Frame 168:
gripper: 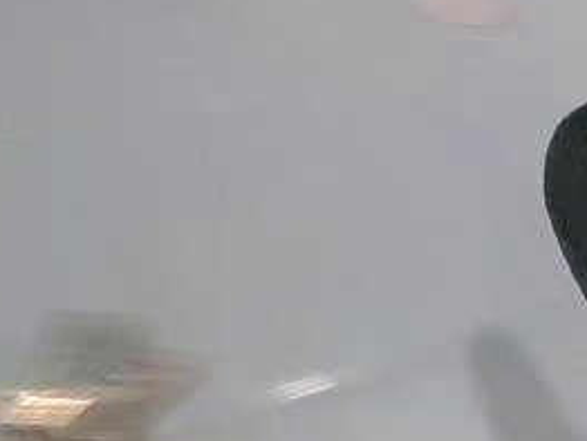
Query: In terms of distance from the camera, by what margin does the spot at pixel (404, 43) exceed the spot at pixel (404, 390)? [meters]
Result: 0.145 m
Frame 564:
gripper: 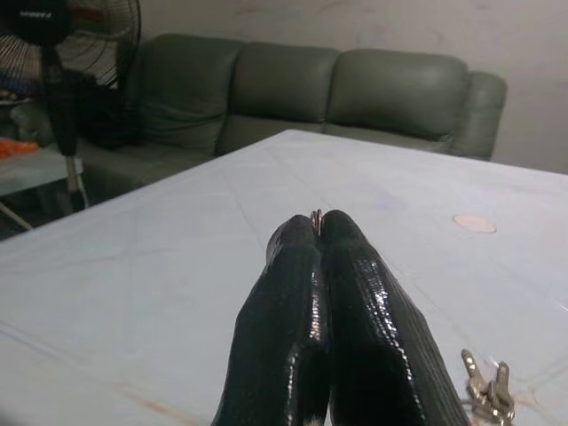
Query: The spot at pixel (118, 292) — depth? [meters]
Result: 0.260 m
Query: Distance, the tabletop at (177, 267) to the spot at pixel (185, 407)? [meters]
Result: 0.129 m
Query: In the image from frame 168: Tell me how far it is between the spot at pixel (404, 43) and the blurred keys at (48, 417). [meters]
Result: 0.214 m
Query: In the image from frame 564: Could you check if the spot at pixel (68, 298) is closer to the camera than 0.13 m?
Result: no
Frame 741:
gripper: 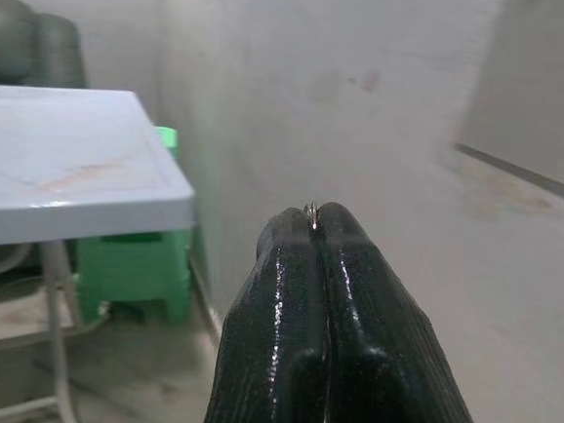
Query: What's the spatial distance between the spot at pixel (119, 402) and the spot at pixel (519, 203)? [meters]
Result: 0.979 m
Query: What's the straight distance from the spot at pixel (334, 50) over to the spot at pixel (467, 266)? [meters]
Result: 0.317 m
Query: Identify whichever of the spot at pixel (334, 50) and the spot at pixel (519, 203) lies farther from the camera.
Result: the spot at pixel (334, 50)
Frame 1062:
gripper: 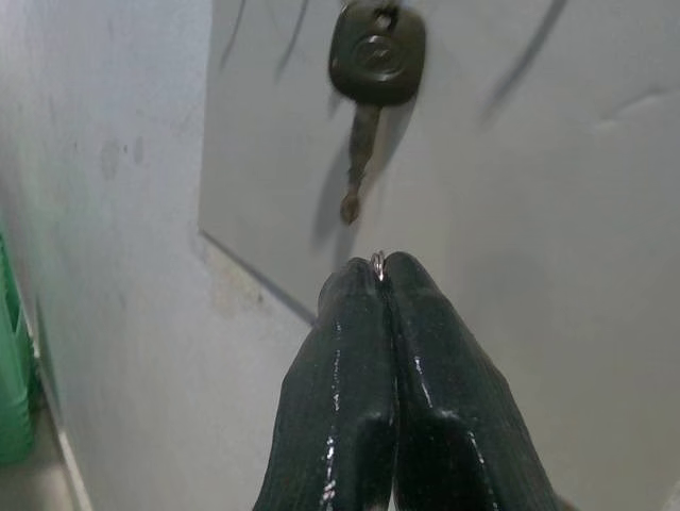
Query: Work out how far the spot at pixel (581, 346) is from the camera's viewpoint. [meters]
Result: 0.123 m
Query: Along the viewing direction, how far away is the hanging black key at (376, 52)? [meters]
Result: 0.145 m
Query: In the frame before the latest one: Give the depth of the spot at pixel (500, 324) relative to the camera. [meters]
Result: 0.320 m
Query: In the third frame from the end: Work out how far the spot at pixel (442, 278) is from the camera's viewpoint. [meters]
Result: 0.324 m
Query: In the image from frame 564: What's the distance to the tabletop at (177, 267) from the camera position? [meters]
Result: 0.298 m
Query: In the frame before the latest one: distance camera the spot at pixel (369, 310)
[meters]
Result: 0.063 m
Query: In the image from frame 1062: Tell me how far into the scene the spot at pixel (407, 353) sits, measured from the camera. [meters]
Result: 0.066 m
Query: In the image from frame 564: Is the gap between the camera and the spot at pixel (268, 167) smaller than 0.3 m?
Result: no
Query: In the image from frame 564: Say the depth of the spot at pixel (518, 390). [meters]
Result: 0.217 m
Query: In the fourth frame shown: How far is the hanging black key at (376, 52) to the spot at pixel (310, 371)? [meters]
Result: 0.116 m
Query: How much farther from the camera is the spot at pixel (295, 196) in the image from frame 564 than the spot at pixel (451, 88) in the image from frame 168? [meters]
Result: 0.156 m
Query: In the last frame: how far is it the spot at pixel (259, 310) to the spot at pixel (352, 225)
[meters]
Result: 0.105 m
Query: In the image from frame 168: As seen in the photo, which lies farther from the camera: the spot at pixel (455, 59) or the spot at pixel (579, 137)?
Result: the spot at pixel (455, 59)
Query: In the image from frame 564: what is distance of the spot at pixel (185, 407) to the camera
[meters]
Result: 0.186 m
